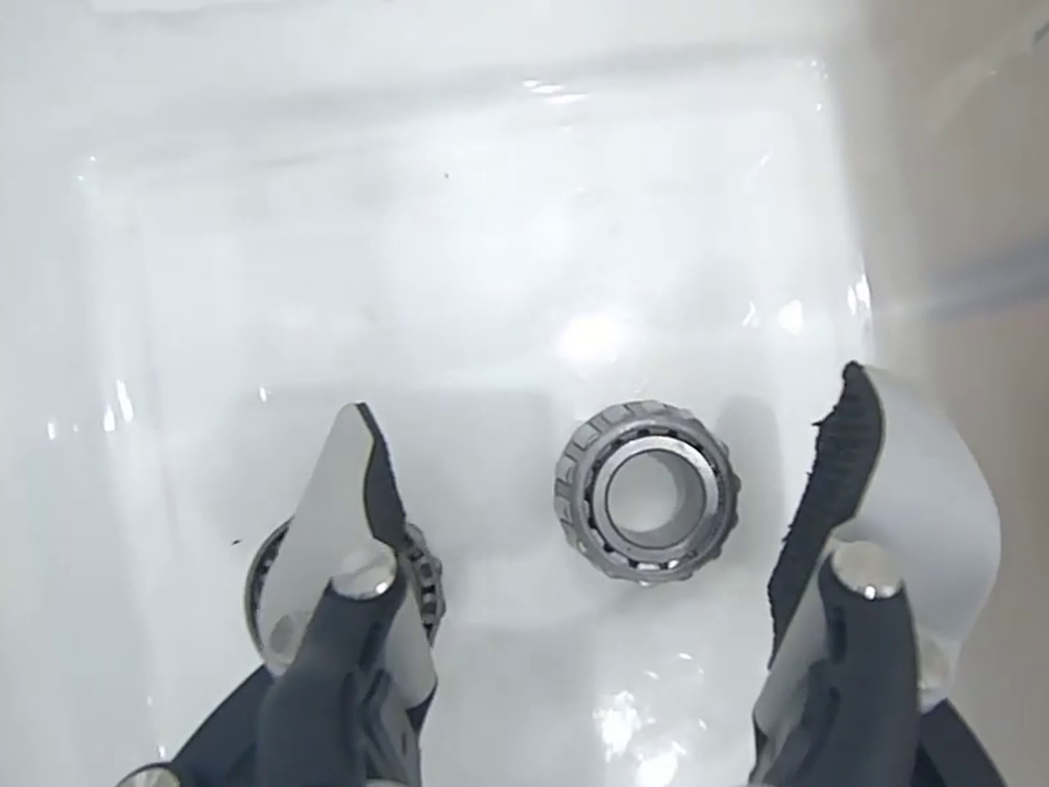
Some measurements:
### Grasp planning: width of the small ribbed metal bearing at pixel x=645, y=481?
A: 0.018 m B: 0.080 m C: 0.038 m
C

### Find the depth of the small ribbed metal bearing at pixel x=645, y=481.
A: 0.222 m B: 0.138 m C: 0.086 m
B

